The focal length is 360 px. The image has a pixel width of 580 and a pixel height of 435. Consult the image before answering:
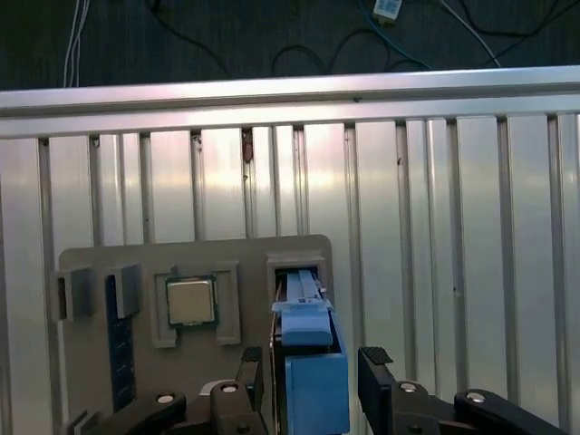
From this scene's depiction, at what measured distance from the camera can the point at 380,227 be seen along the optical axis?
279mm

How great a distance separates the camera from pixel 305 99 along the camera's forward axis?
283 millimetres

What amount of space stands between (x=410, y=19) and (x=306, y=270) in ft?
3.842

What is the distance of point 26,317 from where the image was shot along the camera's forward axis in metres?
0.278

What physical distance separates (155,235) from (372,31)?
1103mm

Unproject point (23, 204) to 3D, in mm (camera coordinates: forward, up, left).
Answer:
(279, 15, 209)

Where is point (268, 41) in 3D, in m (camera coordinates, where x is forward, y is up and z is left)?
(1.116, 0.568, 0.062)

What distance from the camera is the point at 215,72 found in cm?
111.6

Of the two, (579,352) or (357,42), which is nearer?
(579,352)

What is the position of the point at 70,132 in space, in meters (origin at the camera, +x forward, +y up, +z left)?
(0.278, 0.071, 0.171)

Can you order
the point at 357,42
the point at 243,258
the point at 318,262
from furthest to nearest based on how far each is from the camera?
the point at 357,42
the point at 243,258
the point at 318,262

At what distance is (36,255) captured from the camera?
10.97 inches

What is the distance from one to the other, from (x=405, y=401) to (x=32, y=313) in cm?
29.4

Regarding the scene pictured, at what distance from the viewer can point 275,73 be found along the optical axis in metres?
1.117

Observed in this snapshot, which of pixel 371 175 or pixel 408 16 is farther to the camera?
pixel 408 16

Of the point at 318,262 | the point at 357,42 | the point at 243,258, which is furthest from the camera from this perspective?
the point at 357,42

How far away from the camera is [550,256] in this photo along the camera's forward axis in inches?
10.95

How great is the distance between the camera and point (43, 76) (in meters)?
1.124

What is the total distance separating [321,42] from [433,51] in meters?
0.356

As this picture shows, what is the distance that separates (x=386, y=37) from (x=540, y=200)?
102.0cm

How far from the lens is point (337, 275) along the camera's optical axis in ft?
0.910

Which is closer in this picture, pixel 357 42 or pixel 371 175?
pixel 371 175

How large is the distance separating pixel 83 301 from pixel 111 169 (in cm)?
10.1
